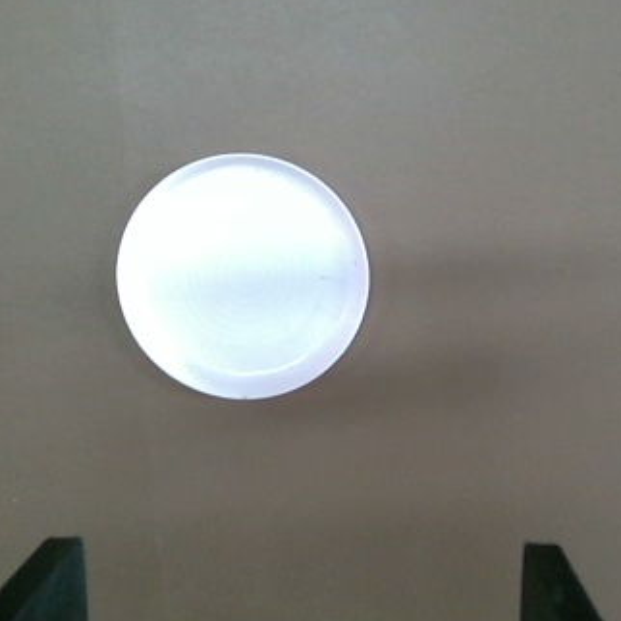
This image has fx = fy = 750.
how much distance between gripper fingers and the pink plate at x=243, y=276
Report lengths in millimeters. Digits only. 417
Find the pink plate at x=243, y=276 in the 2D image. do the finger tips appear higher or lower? lower
